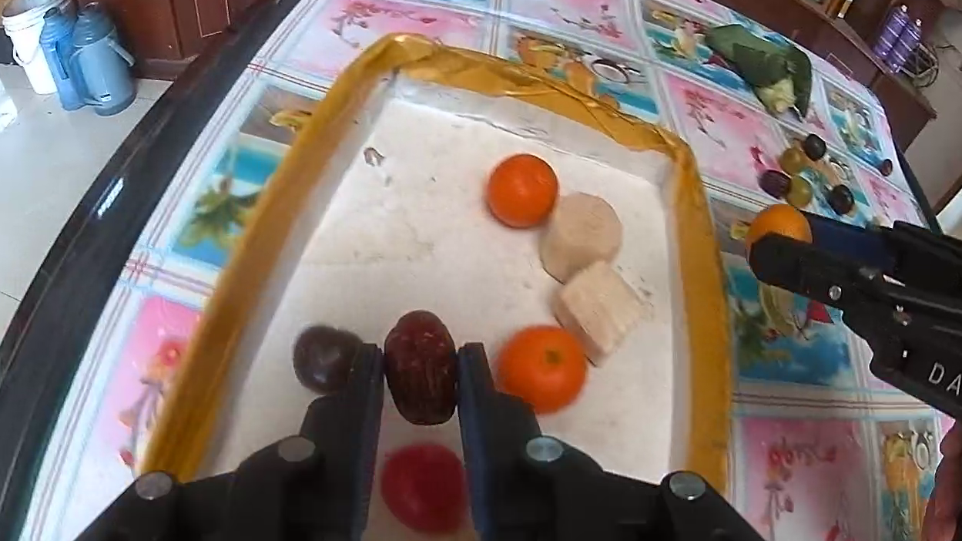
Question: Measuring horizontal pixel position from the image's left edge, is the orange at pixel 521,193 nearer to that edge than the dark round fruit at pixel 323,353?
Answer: no

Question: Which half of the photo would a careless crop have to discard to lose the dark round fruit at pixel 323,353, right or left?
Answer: left

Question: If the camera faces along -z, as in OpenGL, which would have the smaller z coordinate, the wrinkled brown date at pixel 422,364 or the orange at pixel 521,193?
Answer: the orange

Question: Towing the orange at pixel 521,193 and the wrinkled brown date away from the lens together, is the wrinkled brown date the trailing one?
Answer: yes

